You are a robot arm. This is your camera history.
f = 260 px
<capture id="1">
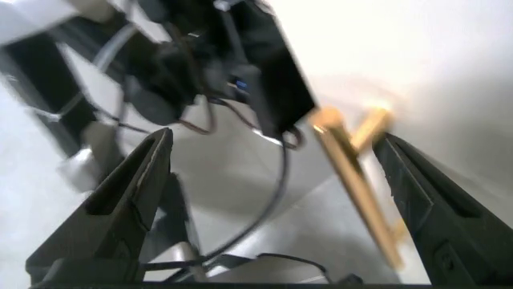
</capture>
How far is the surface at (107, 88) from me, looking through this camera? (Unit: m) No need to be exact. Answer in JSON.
{"value_m": 0.59}

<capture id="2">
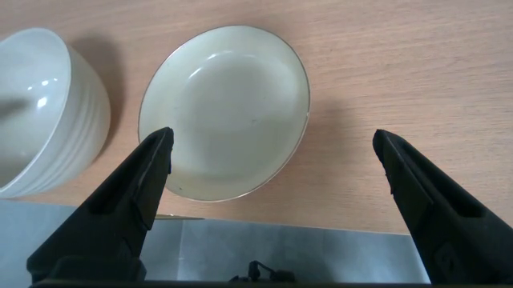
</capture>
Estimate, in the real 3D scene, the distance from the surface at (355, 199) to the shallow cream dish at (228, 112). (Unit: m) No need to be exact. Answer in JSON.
{"value_m": 0.12}

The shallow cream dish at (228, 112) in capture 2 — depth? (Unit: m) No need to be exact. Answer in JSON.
{"value_m": 0.23}

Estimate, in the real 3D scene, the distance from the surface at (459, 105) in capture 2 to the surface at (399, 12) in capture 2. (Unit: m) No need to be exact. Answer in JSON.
{"value_m": 0.09}

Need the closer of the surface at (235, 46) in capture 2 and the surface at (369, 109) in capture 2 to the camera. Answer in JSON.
{"value": "surface at (369, 109) in capture 2"}

